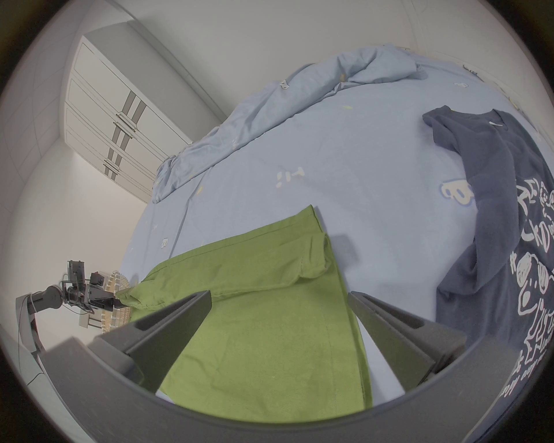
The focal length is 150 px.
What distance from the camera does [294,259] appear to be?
154 millimetres

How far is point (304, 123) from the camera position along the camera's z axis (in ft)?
1.002

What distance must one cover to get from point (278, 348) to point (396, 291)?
0.118 metres

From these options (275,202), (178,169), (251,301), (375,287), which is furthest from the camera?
(178,169)

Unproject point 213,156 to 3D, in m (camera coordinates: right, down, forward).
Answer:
(-0.223, -0.227, 0.476)

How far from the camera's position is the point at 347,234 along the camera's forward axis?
5.59 inches

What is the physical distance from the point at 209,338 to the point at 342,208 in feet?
0.763

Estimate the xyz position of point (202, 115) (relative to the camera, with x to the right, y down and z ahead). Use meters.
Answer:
(-0.653, -0.929, 1.062)

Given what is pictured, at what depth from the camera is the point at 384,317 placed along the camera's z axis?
0.172ft

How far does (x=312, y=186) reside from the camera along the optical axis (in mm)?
197

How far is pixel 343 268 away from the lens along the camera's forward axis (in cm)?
12.9

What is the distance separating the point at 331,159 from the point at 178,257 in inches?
13.34

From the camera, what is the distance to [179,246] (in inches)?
12.24

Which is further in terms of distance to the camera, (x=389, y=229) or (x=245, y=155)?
(x=245, y=155)

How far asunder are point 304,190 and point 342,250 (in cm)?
9.9

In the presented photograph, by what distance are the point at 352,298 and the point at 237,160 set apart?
0.393m

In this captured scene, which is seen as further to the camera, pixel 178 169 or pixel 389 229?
pixel 178 169

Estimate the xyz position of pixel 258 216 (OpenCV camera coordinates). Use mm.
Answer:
(-27, -7, 221)

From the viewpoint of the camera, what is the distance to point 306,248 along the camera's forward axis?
0.153m

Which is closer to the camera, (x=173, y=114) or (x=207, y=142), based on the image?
(x=207, y=142)

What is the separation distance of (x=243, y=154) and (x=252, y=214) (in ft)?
0.764

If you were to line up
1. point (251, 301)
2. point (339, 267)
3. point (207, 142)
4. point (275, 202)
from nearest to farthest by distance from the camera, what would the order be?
1. point (339, 267)
2. point (251, 301)
3. point (275, 202)
4. point (207, 142)

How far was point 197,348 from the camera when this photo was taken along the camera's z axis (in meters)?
0.154
